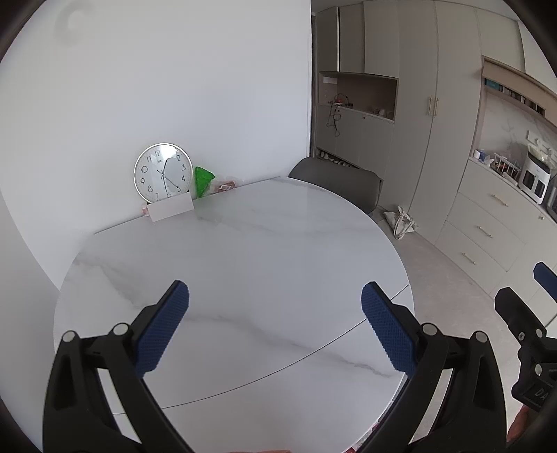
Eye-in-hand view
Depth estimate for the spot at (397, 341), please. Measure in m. 0.071 m.
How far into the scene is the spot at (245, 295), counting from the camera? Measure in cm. 54.0 cm.
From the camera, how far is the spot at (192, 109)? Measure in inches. 28.2 in.
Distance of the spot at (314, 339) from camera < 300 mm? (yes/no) No.
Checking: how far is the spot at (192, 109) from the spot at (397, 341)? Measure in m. 0.907 m.
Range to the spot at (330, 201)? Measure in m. 0.902 m.
